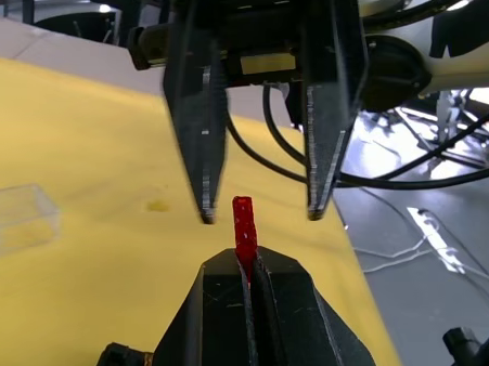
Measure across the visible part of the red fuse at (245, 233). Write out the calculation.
Actual size ≈ 1.8 cm
Endpoints: (243, 196), (248, 280)
Size in pixels = √((248 - 243)² + (280 - 196)²) = 84 px
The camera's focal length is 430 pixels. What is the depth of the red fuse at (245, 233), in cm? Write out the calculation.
Depth = focal length · actual size / size in pixels = 430 · 1.8 / 84 = 9.2 cm
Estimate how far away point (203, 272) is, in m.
0.080
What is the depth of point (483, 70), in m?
0.257
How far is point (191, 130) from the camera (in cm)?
11.2
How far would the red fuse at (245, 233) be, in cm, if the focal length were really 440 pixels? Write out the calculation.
Depth = focal length · actual size / size in pixels = 440 · 1.8 / 84 = 9.4 cm
